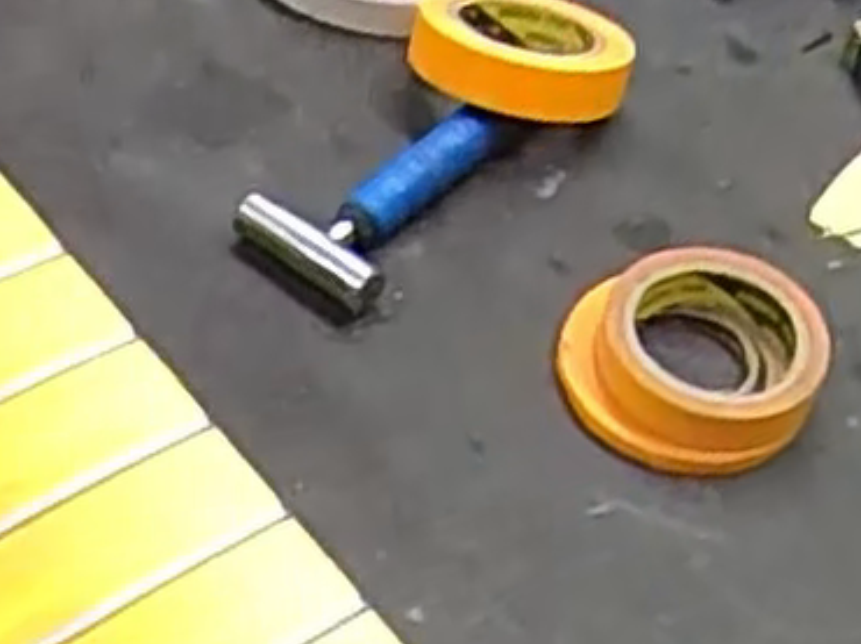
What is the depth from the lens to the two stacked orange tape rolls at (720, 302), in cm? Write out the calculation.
Edges: (553, 361), (831, 361)
Real span across the view ≈ 6.5 cm
Apparent span = 831 − 553 = 278 px
Focal length ≈ 1610 px
Distance from the camera = focal length × real span / apparent span = 1610 × 6.5 / 278 = 37.6 cm
